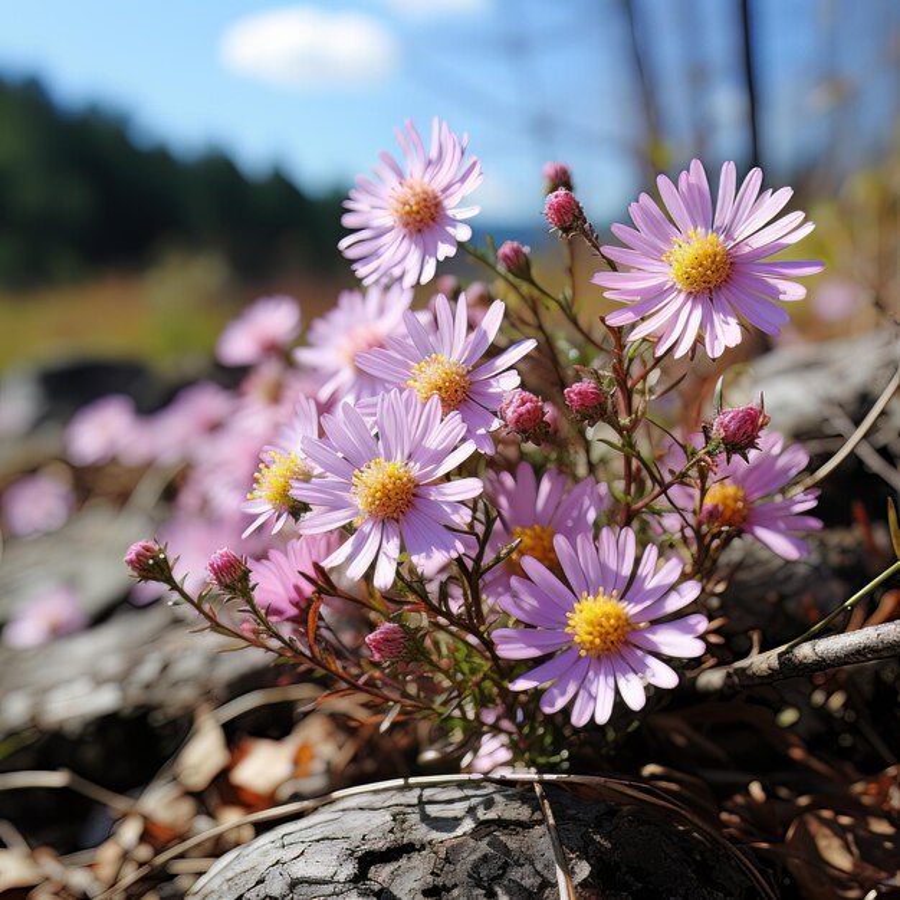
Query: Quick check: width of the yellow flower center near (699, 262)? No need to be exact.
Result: Something like 10 mm.
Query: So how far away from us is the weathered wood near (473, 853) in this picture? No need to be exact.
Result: The depth is 222 mm.
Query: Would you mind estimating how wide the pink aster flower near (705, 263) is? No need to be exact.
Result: 33 mm wide.
